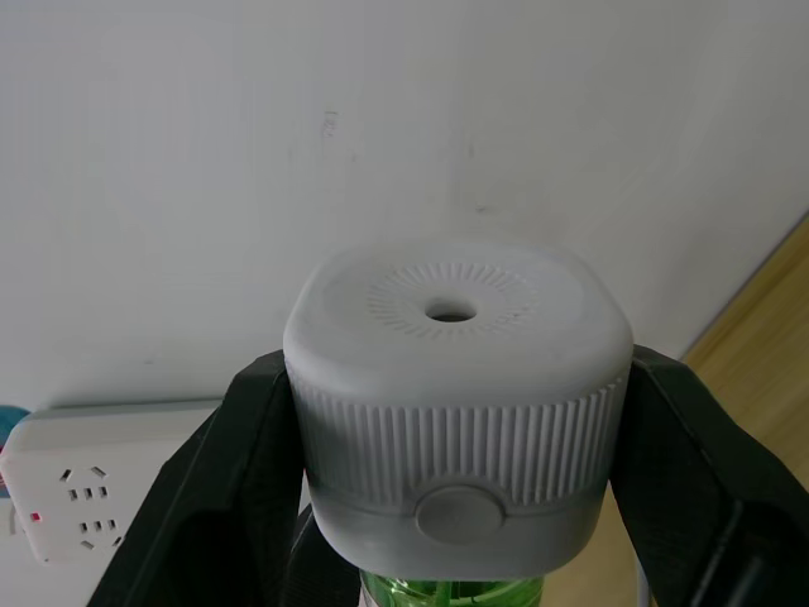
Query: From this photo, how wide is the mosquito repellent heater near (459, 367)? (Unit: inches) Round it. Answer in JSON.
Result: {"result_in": 2}
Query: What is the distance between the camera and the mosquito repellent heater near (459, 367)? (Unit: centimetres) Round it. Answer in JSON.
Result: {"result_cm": 7}
